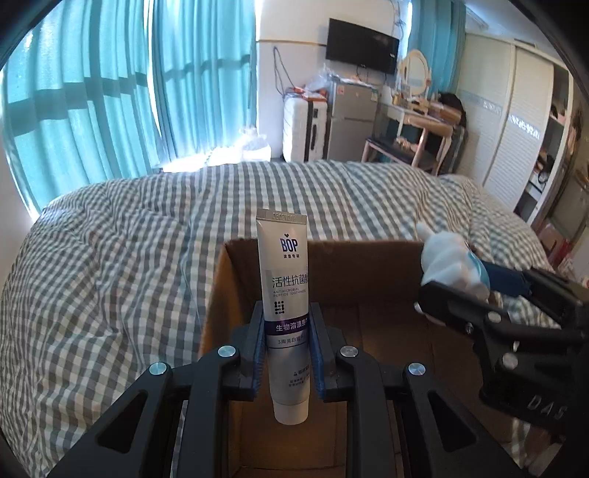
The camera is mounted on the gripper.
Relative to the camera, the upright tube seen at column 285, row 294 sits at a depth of 9.9 centimeters.
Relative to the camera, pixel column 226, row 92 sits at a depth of 162.5 centimeters.
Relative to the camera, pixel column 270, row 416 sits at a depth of 16.7 centimeters.
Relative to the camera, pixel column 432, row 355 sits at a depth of 19.6 centimeters.
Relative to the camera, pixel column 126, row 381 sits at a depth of 15.0 centimeters.
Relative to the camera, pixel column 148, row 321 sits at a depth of 20.3 centimeters.
